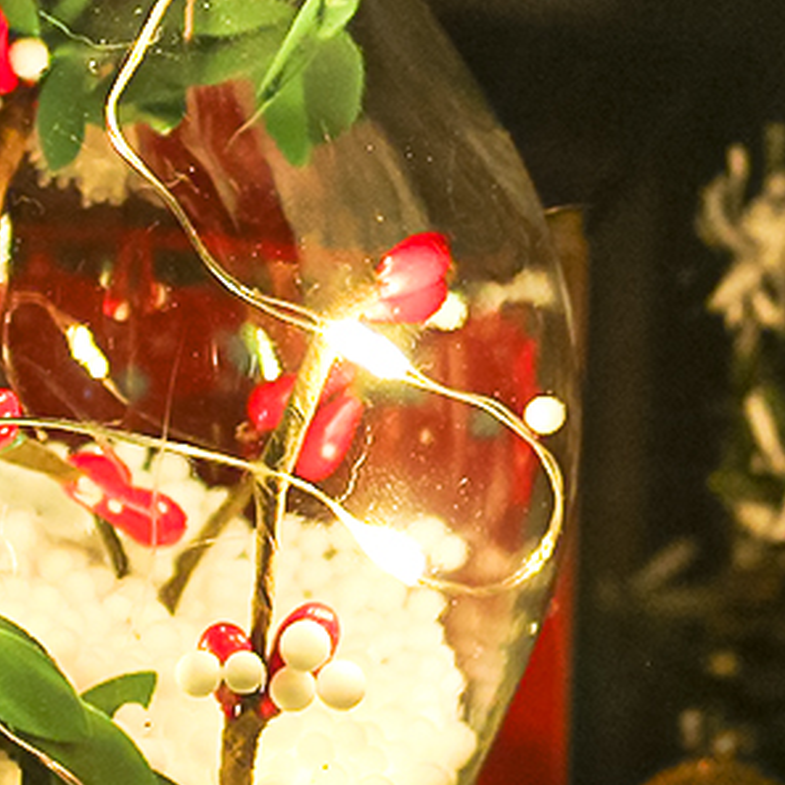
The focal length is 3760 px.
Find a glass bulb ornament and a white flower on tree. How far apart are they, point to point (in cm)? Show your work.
Glass bulb ornament: pixel (167, 334), depth ≈ 36.5 cm
White flower on tree: pixel (762, 247), depth ≈ 43.4 cm
Difference in the image plane ≈ 6.8 cm
Depth difference = 43.4 - 36.5 = 6.9 cm
Distance = √(difference in the image plane² + depth difference²) = √(6.8² + 6.9²) = 9.7 cm
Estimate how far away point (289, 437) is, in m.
0.365
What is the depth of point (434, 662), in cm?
37.3
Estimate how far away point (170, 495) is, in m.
0.372
